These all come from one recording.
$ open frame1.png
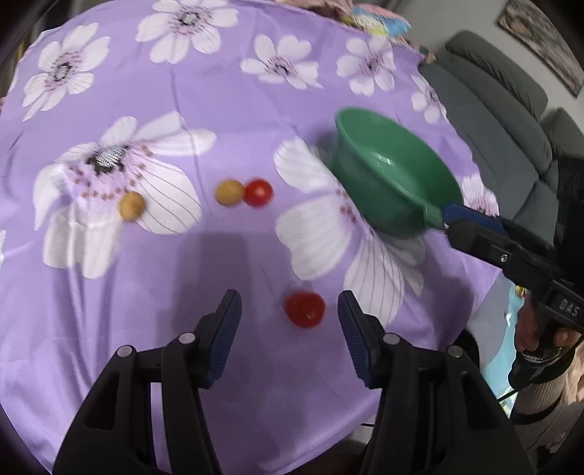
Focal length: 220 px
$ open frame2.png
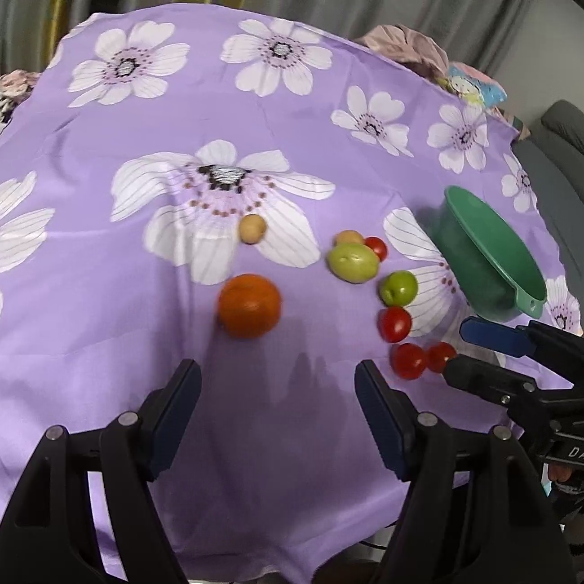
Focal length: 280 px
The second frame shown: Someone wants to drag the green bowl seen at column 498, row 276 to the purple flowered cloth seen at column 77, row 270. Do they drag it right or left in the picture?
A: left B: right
A
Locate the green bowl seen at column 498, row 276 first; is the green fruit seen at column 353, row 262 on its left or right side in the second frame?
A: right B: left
B
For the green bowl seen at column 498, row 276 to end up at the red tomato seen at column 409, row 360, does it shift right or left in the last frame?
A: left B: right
A
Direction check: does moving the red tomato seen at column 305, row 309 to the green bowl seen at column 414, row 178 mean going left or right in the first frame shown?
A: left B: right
B
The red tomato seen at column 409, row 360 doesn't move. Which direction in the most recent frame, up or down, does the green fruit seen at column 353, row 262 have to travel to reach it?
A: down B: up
A
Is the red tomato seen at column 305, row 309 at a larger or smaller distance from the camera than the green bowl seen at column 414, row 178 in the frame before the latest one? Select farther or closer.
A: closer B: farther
A
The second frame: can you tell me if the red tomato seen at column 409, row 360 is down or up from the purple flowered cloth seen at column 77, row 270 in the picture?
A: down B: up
A
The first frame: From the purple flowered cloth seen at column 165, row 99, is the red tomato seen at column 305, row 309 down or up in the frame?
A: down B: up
A
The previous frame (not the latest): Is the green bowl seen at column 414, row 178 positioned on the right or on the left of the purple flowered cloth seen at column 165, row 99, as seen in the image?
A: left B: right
B
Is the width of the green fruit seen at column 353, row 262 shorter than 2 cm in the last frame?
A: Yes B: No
B
